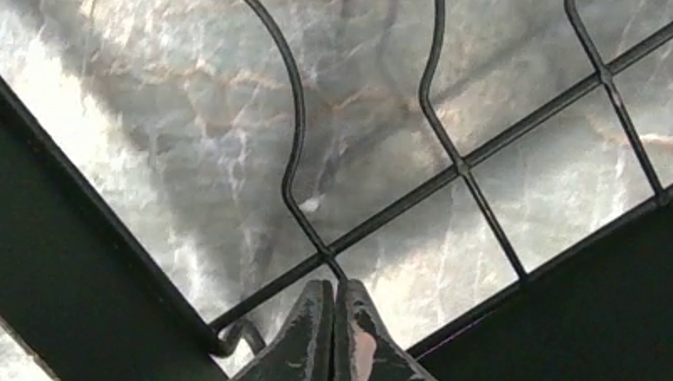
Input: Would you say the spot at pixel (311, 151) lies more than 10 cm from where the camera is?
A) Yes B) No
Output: A
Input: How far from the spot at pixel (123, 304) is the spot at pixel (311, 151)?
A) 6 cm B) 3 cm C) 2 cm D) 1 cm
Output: A
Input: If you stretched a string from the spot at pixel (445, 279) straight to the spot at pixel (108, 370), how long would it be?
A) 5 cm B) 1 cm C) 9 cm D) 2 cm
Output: C
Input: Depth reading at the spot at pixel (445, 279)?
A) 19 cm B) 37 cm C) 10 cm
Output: A
